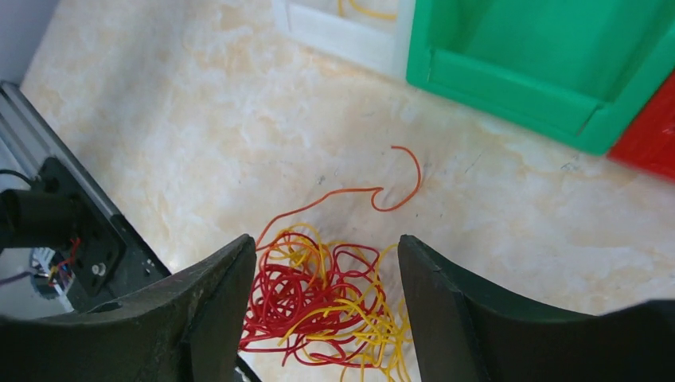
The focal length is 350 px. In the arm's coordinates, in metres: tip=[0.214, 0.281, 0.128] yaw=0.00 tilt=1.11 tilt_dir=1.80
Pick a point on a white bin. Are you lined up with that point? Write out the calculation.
White bin: pixel (359, 37)
Going straight down, the gripper lands at: (395, 248)
Error right in the image ≈ -0.008 m
Error up in the image ≈ 0.140 m
Image right, in the arm's axes = (cos(yaw), sin(yaw)) = (cos(0.00), sin(0.00)) = (1.000, 0.000)
Image up, in the arm's axes = (-sin(yaw), cos(yaw)) = (0.000, 1.000)
Move = error right × image right + error up × image up = -0.008 × (1.000, 0.000) + 0.140 × (0.000, 1.000) = (-0.008, 0.140) m
New position = tip + move = (0.214, 0.281) + (-0.008, 0.140) = (0.206, 0.421) m
Distance to move = √((-0.008)² + 0.140²) = 0.140 m
Lined up (within 0.02 m)? 0.140 ≥ 0.02, so no
